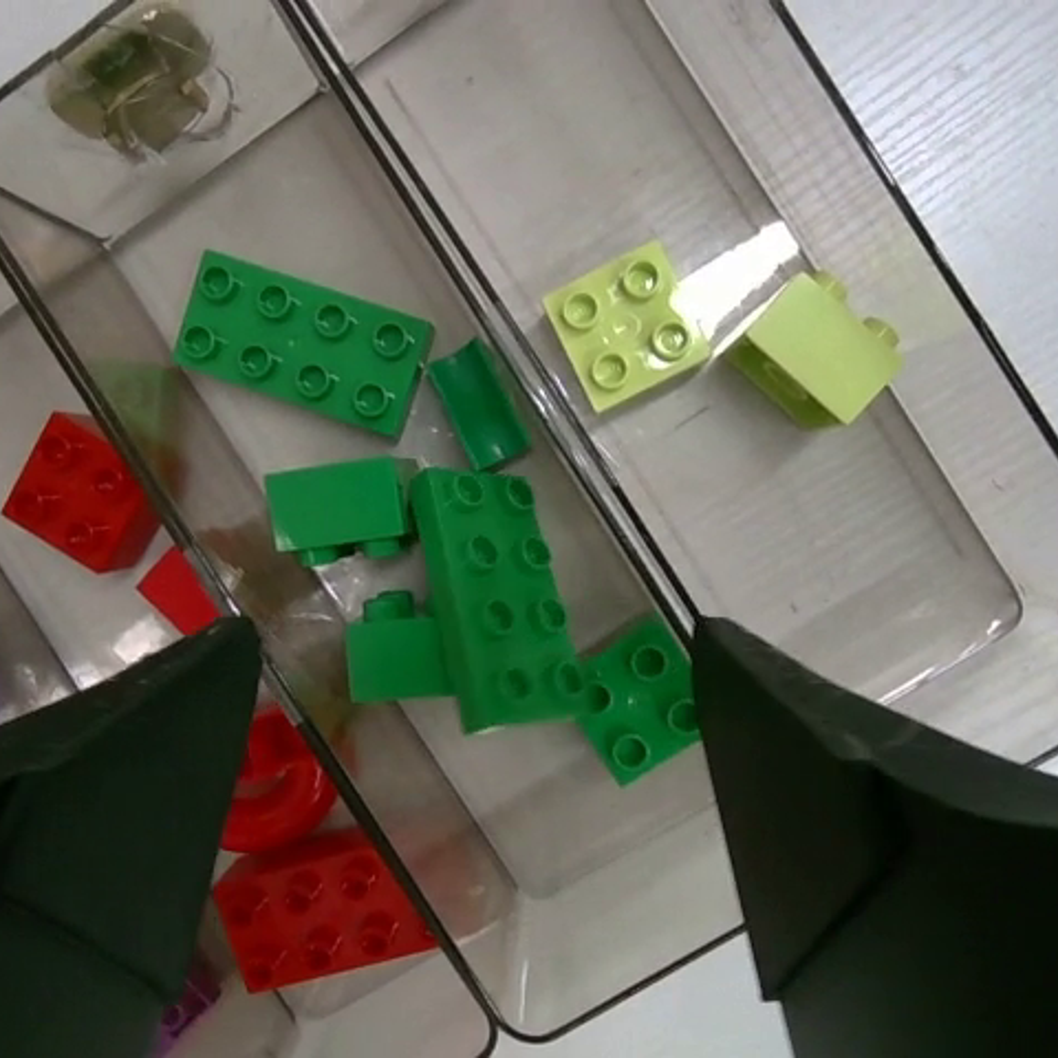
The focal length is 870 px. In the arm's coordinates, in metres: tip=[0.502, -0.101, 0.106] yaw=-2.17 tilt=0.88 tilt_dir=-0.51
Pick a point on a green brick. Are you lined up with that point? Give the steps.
Green brick: at (283, 336)
Spot straight below the gripper: (502, 607)
Gap right in the picture: about -0.058 m
Gap up in the picture: about 0.068 m
Picture right, in the arm's axes = (cos(yaw), sin(yaw)) = (cos(-2.17), sin(-2.17)) = (-0.564, -0.826)
Picture up, in the arm's axes = (-sin(yaw), cos(yaw)) = (0.826, -0.564)
Move = gap right * picture right + gap up * picture up = -0.058 * (-0.564, -0.826) + 0.068 * (0.826, -0.564) = (0.089, 0.010) m
Target = tip + move = (0.502, -0.101) + (0.089, 0.010) = (0.591, -0.091) m
Length of the move = sqrt(0.089^2 + 0.010^2) = 0.090 m
Lined up (within 0.02 m)? 0.090 >= 0.02, so no
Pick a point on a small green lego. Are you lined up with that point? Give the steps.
Small green lego: at (821, 362)
Spot straight below the gripper: (502, 607)
Gap right in the picture: about 0.072 m
Gap up in the picture: about 0.054 m
Picture right, in the arm's axes = (cos(yaw), sin(yaw)) = (cos(-2.17), sin(-2.17)) = (-0.564, -0.826)
Picture up, in the arm's axes = (-sin(yaw), cos(yaw)) = (0.826, -0.564)
Move = gap right * picture right + gap up * picture up = 0.072 * (-0.564, -0.826) + 0.054 * (0.826, -0.564) = (0.004, -0.090) m
Target = tip + move = (0.502, -0.101) + (0.004, -0.090) = (0.506, -0.191) m
Length of the move = sqrt(0.004^2 + (-0.090)^2) = 0.090 m
Lined up (within 0.02 m)? 0.090 >= 0.02, so no
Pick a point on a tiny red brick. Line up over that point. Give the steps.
Tiny red brick: at (78, 497)
Spot straight below the gripper: (502, 607)
Gap right in the picture: about -0.112 m
Gap up in the picture: about 0.026 m
Picture right, in the arm's axes = (cos(yaw), sin(yaw)) = (cos(-2.17), sin(-2.17)) = (-0.564, -0.826)
Picture up, in the arm's axes = (-sin(yaw), cos(yaw)) = (0.826, -0.564)
Move = gap right * picture right + gap up * picture up = -0.112 * (-0.564, -0.826) + 0.026 * (0.826, -0.564) = (0.085, 0.078) m
Target = tip + move = (0.502, -0.101) + (0.085, 0.078) = (0.587, -0.023) m
Length of the move = sqrt(0.085^2 + 0.078^2) = 0.115 m
Lined up to begin with (within 0.02 m)? 0.115 >= 0.02, so no
